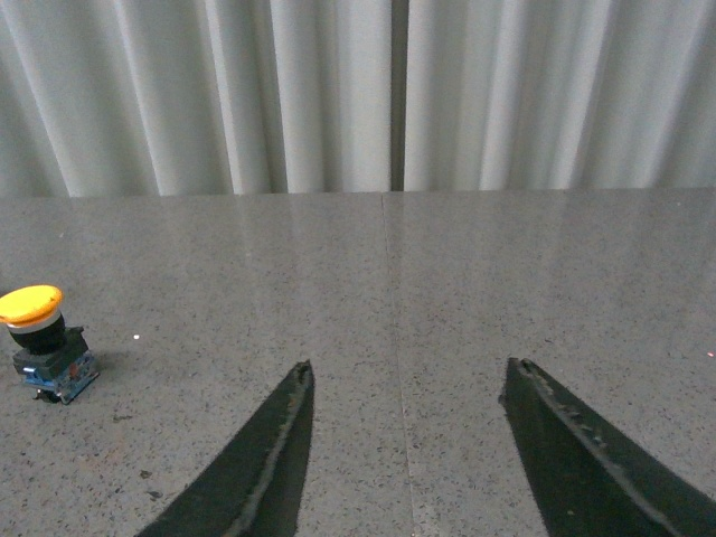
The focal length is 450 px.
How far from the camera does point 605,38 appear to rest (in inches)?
22.68

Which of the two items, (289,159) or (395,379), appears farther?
(289,159)

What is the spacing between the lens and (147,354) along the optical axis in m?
0.35

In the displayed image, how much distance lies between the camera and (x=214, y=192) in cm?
71.5

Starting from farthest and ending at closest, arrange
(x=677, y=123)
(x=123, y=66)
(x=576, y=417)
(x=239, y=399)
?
(x=677, y=123) → (x=123, y=66) → (x=239, y=399) → (x=576, y=417)

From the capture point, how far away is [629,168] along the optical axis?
27.06 inches

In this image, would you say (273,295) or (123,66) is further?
(123,66)

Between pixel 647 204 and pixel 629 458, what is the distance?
670 mm

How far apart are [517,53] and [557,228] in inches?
9.51

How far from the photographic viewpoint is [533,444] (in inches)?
3.36

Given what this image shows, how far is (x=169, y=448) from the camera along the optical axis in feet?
0.90

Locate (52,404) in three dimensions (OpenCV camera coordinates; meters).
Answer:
(-0.211, 0.090, 0.304)

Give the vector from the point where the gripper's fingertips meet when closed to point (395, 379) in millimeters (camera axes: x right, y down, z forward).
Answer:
(19, 54, 222)

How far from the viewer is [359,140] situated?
2.144 ft

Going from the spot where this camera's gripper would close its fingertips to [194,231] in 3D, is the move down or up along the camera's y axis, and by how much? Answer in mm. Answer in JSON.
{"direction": "up", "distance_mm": 76}

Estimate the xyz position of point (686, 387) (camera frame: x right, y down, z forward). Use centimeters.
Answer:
(23.2, 8.1, 31.2)

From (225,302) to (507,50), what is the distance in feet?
1.59

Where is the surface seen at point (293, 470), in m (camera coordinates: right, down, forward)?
(-0.012, 0.037, 0.083)

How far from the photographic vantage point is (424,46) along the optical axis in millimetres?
582

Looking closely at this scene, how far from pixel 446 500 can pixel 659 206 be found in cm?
56.2

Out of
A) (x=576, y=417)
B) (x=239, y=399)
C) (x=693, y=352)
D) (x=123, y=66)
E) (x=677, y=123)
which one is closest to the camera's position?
(x=576, y=417)

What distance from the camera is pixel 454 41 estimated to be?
596 mm

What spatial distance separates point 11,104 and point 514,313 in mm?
734

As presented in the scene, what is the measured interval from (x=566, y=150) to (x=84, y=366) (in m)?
0.66

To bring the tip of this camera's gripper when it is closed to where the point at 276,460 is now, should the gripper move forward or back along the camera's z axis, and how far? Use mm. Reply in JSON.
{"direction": "back", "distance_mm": 30}

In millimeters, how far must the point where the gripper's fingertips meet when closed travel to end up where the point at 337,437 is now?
197
